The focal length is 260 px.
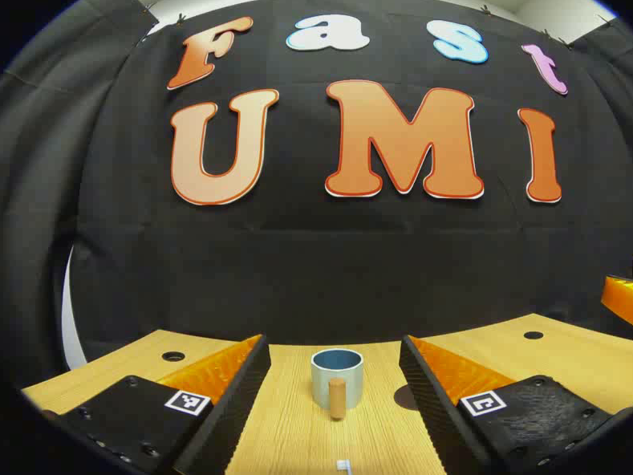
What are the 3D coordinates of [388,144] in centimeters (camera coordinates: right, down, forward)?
(14.9, -21.8, 48.6)

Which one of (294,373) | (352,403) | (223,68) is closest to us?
(352,403)

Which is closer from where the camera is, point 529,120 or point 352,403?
point 352,403

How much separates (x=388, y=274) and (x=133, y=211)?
2.070ft

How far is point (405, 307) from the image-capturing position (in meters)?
0.518

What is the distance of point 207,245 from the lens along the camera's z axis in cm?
51.9

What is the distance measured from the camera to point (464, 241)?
507 millimetres

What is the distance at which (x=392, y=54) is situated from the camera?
0.483 m

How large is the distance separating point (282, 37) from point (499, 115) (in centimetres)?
64.0

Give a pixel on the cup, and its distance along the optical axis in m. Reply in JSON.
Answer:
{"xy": [336, 379], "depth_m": 0.291}

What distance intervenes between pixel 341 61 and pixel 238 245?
1.822 ft

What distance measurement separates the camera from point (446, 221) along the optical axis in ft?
1.669

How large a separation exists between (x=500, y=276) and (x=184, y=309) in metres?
0.759

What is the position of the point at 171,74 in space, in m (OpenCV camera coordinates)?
(-0.437, -0.531, 0.512)

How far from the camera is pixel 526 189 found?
475mm

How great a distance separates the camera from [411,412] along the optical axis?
278mm

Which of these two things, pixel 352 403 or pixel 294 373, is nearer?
pixel 352 403

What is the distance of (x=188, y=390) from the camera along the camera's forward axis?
0.253 feet

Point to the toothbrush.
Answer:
[345, 464]
